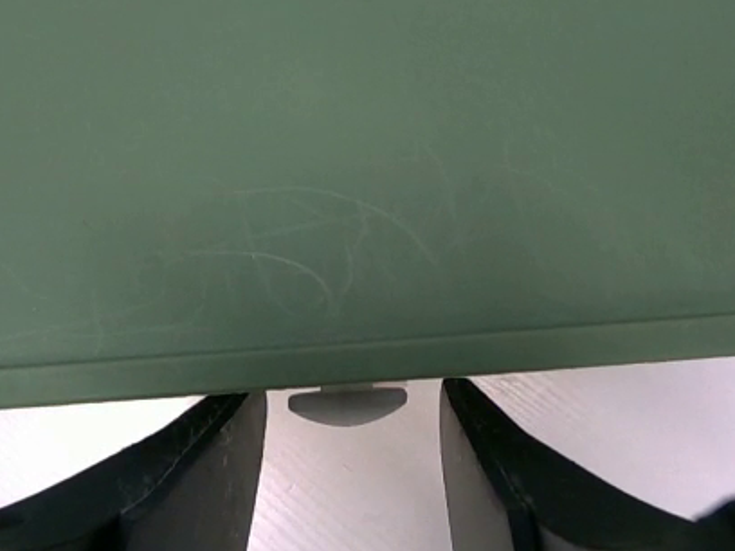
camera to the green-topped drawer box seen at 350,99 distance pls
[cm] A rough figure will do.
10
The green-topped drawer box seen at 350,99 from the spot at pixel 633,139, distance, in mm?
39
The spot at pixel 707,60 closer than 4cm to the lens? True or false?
false
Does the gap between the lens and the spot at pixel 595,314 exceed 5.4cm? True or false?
true
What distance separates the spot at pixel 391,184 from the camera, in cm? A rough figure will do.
10
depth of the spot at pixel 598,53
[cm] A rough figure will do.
10
